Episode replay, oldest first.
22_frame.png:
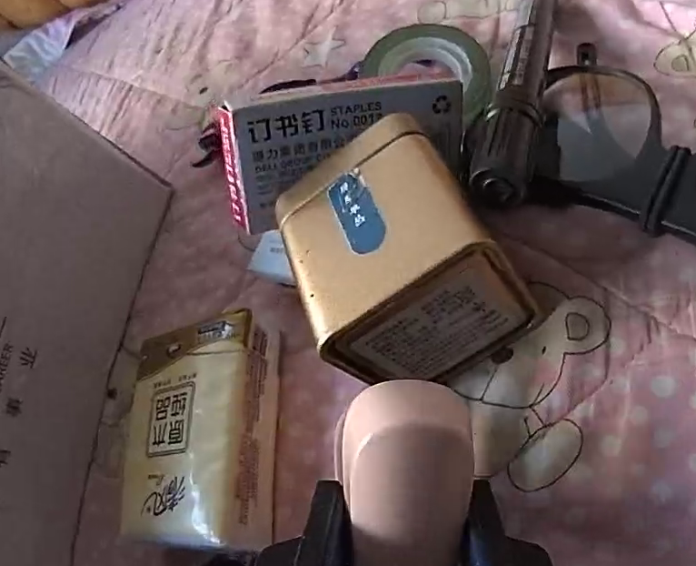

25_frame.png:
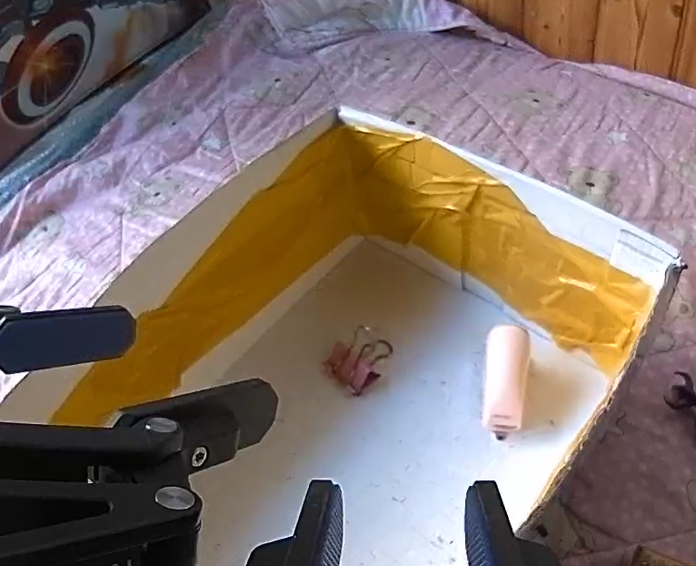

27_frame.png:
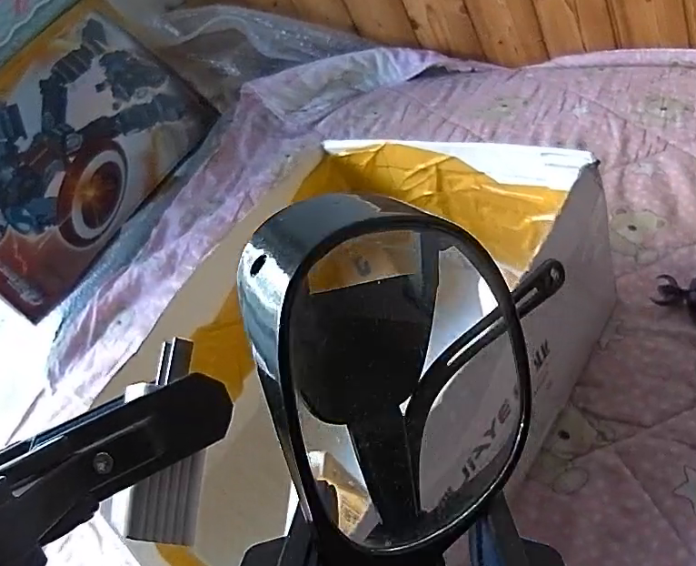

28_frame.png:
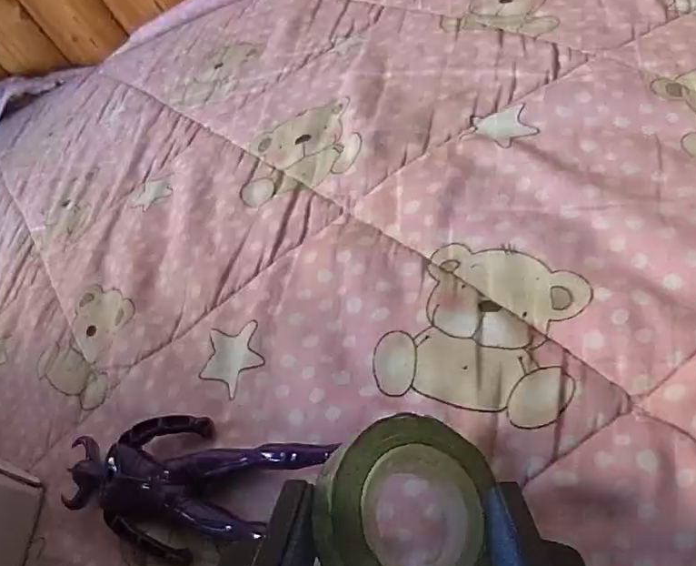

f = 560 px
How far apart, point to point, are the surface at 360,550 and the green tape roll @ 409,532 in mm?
13 millimetres.
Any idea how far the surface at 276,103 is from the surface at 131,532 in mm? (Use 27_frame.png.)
712 millimetres.
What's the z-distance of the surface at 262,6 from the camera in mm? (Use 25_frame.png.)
635 millimetres.
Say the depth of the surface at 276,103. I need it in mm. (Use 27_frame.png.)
763 millimetres.
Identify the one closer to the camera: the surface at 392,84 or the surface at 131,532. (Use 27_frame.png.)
The surface at 131,532.
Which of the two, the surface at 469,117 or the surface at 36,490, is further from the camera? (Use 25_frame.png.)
The surface at 469,117.
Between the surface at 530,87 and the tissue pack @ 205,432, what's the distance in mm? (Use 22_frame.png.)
135 millimetres.
